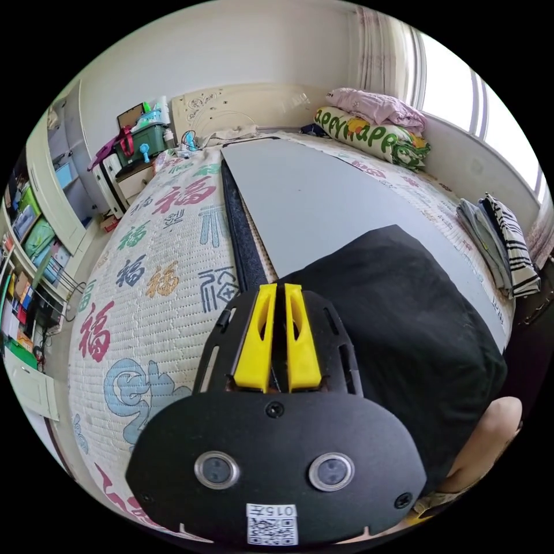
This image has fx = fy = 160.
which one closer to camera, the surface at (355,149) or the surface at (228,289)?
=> surface at (228,289)
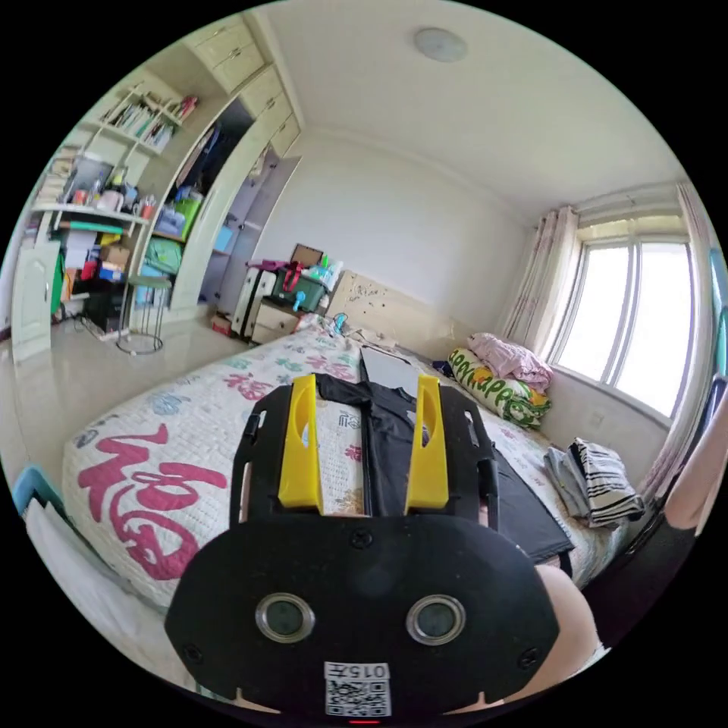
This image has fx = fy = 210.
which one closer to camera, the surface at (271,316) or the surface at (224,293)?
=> surface at (271,316)
